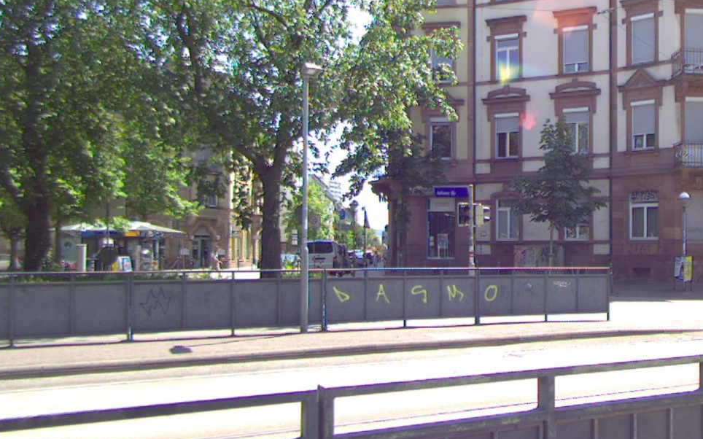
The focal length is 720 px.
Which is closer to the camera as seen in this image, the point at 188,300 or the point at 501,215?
the point at 188,300

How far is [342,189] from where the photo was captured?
102 feet

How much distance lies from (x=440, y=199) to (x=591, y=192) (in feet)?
24.2

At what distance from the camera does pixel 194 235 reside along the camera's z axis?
68316 mm

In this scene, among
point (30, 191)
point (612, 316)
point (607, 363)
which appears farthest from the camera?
point (30, 191)

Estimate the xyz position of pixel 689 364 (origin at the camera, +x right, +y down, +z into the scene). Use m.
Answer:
(4.23, 1.76, 8.42)

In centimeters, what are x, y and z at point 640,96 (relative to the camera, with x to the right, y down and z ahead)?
(1233, -511, 2929)

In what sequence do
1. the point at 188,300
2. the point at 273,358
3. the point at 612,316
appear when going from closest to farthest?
the point at 273,358 → the point at 188,300 → the point at 612,316

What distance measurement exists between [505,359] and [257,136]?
13708 mm

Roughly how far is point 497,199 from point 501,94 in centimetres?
475

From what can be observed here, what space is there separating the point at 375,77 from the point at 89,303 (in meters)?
8.48

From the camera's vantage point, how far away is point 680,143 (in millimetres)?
28240

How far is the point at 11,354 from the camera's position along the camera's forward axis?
9.41 m

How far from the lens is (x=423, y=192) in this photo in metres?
34.6

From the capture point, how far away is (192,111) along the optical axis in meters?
21.1

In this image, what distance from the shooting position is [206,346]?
974cm

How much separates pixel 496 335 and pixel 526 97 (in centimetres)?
2359

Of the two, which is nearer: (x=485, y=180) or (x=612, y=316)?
(x=612, y=316)

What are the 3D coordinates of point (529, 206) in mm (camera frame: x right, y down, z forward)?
(6998, -522, 27577)

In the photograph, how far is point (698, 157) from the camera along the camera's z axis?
27987mm

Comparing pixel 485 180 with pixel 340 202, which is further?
pixel 340 202

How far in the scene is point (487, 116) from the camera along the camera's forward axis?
110ft

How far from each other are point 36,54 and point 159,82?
124 inches
